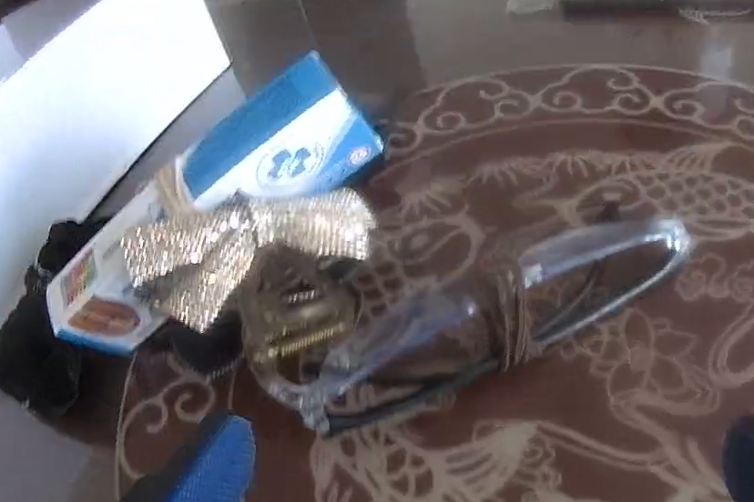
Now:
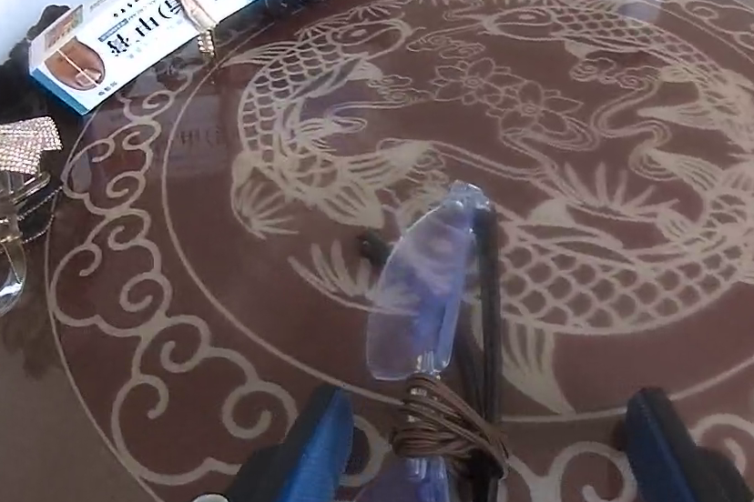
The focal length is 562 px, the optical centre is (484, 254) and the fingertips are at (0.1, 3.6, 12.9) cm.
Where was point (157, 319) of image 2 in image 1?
out of view
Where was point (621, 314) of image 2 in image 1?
out of view
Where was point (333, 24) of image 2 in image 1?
[387, 225]
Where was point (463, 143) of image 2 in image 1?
[570, 422]
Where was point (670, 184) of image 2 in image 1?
out of view
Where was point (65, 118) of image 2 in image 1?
[103, 364]
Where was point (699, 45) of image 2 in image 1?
out of view
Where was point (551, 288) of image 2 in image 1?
out of view
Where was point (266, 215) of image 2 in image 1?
out of view
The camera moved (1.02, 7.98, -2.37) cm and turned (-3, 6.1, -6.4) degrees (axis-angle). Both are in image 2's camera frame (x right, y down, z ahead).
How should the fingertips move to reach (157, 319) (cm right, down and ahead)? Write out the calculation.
Same point in image 1: out of view, so can't triangulate
Depth by eye: about 14.2 cm
Right of the camera: about -9.5 cm
Down from the camera: about 1.9 cm
From the fingertips = (right, down, depth) - fingertips = (-9.5, 1.9, 14.2) - (0.1, 3.6, 12.9) = (-9.6, -1.7, 1.3) cm
Between the fingers? no
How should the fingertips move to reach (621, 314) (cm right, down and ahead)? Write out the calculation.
Same point in image 1: out of view, so can't triangulate
Depth by eye: about 14.4 cm
Right of the camera = (x - centre x) * depth / focal length = (621 - 484) * 14.4 / 562 = 3.5 cm
Down from the camera = (y - centre y) * depth / focal length = (314 - 254) * 14.4 / 562 = 1.5 cm
From the fingertips = (right, down, depth) - fingertips = (3.5, 1.5, 14.4) - (0.1, 3.6, 12.9) = (3.4, -2.1, 1.5) cm
Between the fingers? no
